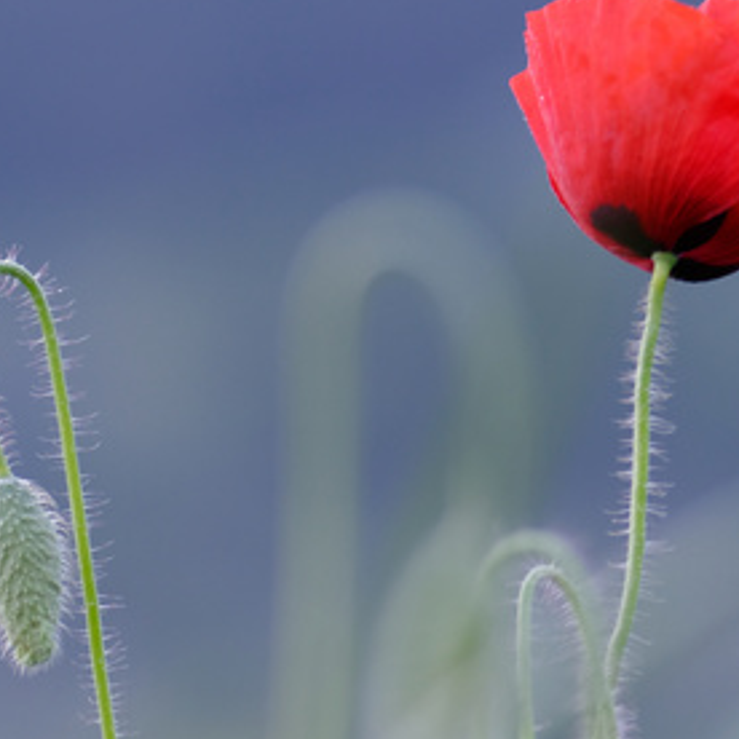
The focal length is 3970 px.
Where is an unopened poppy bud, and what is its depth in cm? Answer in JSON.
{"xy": [20, 568], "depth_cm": 53.8}
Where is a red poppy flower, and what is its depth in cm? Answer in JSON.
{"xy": [681, 119], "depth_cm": 54.9}
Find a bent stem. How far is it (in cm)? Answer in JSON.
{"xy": [105, 713], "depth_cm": 53.9}
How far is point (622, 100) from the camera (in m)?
0.550
